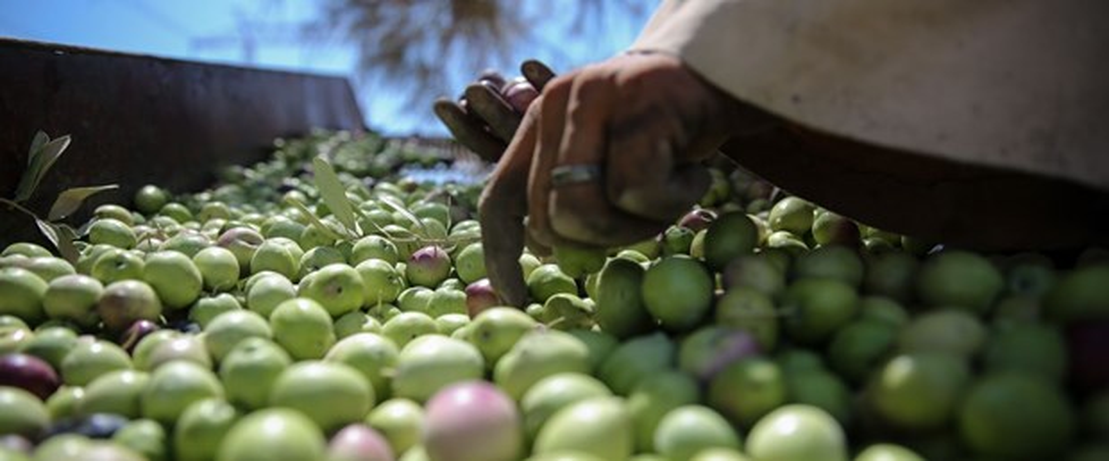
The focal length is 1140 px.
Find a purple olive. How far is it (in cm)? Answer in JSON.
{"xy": [90, 426], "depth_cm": 26.8}
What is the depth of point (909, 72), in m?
0.282
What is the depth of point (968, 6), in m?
0.283
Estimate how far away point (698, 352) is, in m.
0.279
